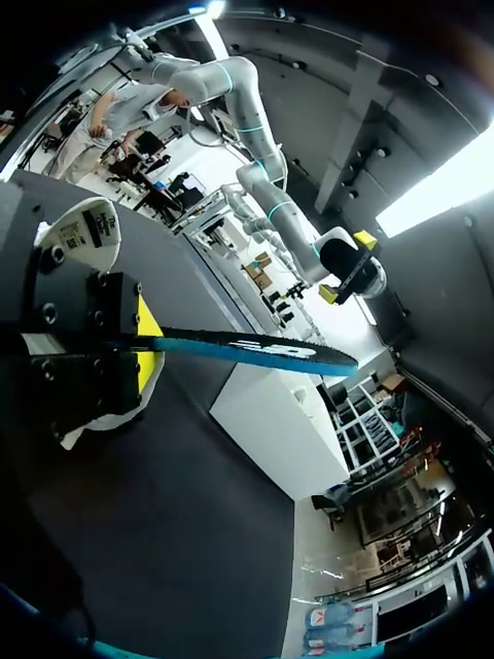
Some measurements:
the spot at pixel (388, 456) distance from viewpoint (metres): 2.3
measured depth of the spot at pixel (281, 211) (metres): 0.5
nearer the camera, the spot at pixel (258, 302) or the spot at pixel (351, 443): spot at pixel (258, 302)
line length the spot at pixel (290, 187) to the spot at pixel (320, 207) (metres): 0.9
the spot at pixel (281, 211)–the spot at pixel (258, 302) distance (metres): 1.6
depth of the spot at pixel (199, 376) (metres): 0.4
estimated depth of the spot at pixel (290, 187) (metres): 4.0
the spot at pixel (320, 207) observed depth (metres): 3.8
